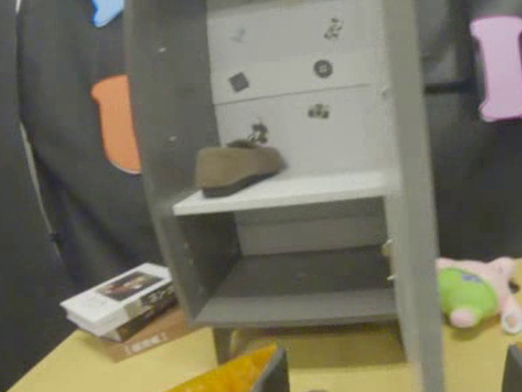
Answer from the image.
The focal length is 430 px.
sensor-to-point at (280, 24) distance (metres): 0.804
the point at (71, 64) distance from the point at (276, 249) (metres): 0.861
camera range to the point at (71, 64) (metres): 1.134
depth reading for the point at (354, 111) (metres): 0.793
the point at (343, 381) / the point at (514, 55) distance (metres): 0.909
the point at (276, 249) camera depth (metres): 0.906
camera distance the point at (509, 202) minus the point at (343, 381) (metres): 0.344
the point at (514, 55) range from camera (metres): 0.855
